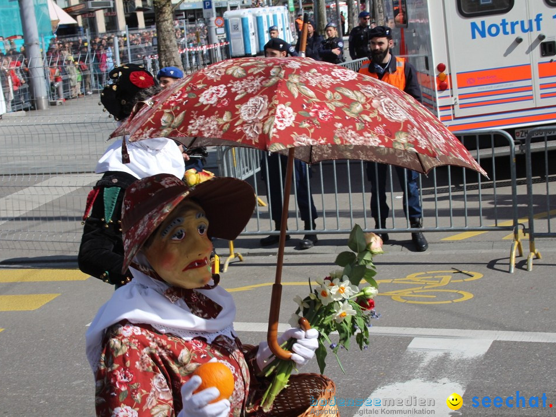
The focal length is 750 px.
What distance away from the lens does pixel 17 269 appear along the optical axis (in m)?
7.90

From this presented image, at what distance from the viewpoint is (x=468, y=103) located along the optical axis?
379 inches

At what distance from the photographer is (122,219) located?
7.99ft

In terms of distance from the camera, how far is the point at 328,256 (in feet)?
24.6

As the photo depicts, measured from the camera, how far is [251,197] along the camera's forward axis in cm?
267

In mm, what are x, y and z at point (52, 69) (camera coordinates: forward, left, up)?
(16592, 5016, 3105)

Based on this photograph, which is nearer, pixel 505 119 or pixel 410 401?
pixel 410 401

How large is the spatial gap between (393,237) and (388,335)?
2695mm

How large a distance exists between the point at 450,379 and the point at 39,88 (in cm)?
1246

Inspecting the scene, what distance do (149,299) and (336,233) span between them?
5.14 meters

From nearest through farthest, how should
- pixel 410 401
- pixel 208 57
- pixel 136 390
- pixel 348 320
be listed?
pixel 136 390
pixel 348 320
pixel 410 401
pixel 208 57

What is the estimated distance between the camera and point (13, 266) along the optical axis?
803cm

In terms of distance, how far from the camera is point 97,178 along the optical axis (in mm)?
10241

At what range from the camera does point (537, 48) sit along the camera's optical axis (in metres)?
9.41

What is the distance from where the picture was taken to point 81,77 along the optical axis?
14.2 meters

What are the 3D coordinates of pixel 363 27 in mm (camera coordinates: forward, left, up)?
(16151, -1843, 3906)

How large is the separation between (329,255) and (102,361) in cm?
542

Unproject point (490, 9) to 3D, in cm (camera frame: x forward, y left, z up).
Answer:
(938, -265, 249)

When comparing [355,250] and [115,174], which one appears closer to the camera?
[355,250]

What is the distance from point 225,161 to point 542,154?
5170mm

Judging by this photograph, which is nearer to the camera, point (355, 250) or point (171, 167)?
point (355, 250)

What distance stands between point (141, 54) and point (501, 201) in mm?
20451

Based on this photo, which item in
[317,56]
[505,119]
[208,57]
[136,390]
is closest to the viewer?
[136,390]
